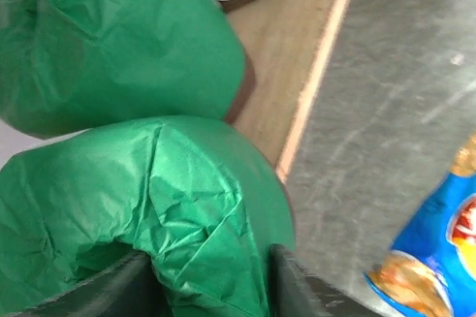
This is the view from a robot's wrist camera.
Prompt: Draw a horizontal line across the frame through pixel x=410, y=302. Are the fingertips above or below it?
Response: Above

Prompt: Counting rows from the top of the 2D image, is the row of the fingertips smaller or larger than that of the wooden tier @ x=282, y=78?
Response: Larger

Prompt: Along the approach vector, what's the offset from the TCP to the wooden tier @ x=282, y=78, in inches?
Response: About 5.1 inches

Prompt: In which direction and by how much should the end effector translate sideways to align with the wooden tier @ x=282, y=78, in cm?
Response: 3.6 centimeters right

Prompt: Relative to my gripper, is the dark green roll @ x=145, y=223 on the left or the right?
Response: Left

